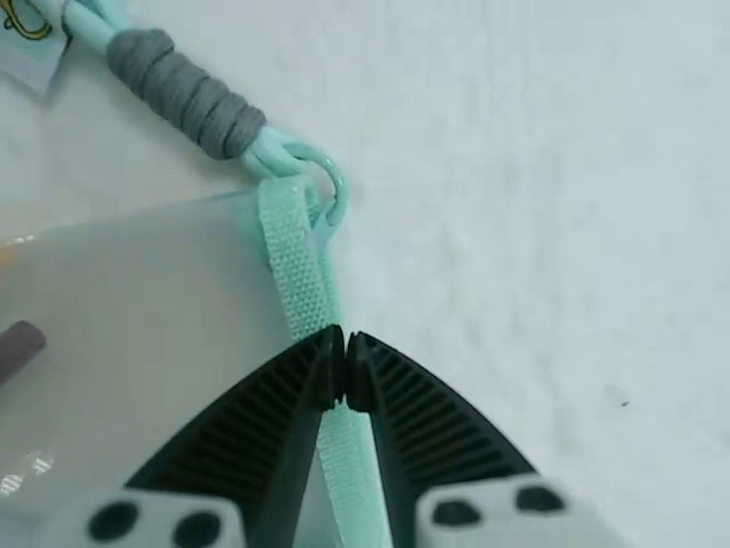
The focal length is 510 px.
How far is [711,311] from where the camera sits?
0.146 metres

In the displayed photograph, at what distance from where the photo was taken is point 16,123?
0.140 meters

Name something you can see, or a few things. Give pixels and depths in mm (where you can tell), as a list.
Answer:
- teal zip tape [292,264]: 134 mm
- grey wrapped cord [183,83]

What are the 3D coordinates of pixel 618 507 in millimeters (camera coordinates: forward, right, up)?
(156, 74, -71)

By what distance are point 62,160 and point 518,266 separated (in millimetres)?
130

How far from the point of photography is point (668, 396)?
0.493ft

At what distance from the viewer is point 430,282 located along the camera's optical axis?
143 millimetres

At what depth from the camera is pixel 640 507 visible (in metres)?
0.156

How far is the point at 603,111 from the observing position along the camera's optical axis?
13.4 cm

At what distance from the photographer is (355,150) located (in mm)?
136

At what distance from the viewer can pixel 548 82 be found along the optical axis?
0.132 m

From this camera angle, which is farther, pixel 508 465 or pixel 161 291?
pixel 161 291

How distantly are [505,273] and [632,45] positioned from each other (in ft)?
0.215

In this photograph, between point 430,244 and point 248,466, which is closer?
point 248,466

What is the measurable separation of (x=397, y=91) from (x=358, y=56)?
0.013 metres

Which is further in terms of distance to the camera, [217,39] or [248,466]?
[217,39]

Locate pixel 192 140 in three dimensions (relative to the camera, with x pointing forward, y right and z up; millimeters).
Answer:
(141, -50, 37)
